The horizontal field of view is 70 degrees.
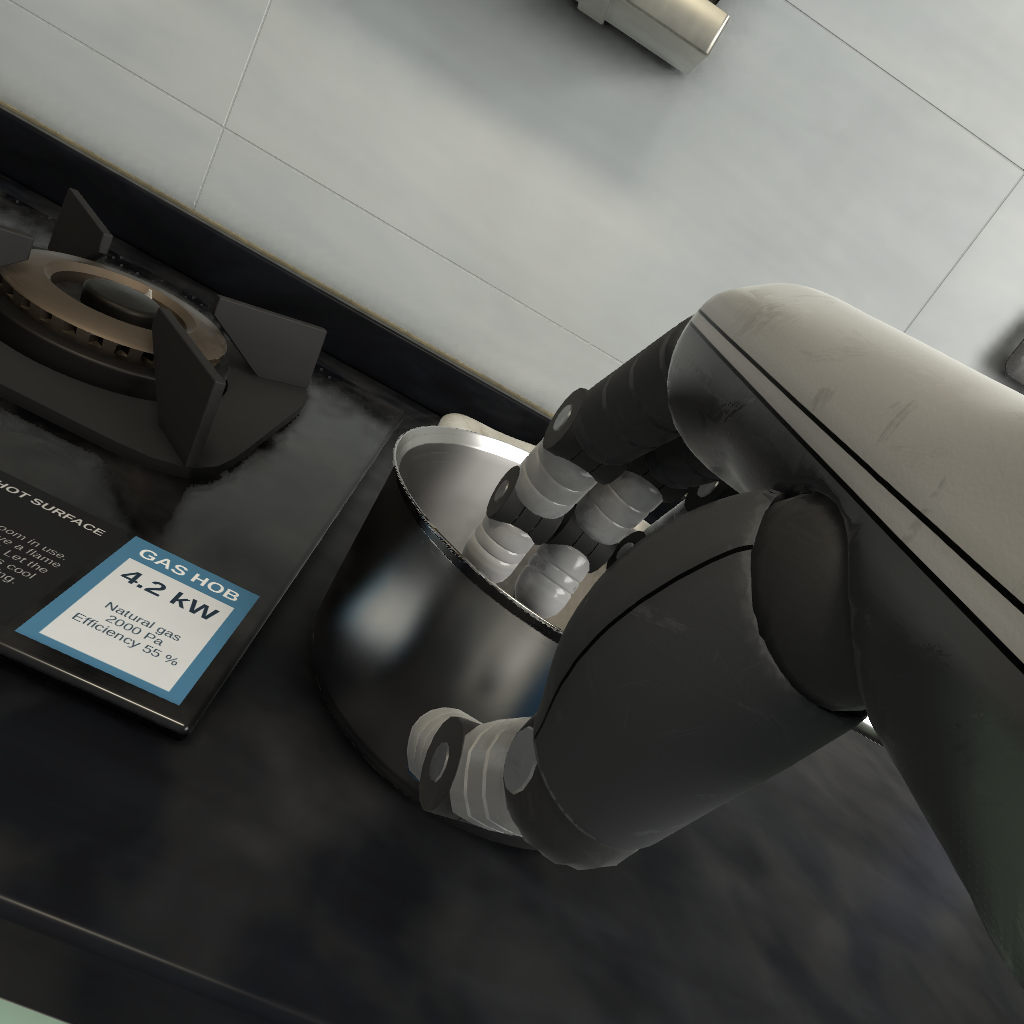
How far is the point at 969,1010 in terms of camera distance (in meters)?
0.335

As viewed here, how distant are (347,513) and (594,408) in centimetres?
25.8

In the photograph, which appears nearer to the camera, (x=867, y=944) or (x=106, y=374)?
(x=867, y=944)

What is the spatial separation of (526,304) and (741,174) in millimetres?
213

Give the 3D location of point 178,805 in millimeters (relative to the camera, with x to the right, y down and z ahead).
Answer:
(-99, 87, 217)

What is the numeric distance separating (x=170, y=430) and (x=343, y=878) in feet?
0.781

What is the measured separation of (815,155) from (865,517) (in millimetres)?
642

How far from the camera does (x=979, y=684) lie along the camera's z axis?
7.3 centimetres

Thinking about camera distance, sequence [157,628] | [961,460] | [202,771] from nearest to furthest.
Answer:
1. [961,460]
2. [202,771]
3. [157,628]

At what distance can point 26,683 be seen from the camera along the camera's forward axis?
0.226 m

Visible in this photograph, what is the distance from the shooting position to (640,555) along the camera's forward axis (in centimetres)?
11.5

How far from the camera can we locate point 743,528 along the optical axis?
0.104 m

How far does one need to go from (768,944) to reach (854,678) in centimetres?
26.6

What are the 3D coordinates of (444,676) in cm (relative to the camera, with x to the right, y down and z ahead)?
(-2.3, 5.6, 24.9)

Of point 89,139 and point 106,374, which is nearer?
point 106,374

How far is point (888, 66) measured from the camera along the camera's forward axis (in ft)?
1.944

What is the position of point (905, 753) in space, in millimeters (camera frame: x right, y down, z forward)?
(46, 28, 85)

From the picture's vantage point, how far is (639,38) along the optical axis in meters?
0.574

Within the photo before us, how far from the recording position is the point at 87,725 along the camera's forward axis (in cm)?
22.4

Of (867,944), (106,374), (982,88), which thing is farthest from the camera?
(982,88)

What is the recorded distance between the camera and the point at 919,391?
9.9 centimetres

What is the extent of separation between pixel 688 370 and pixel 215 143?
0.630 metres

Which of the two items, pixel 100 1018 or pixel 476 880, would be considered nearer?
pixel 100 1018
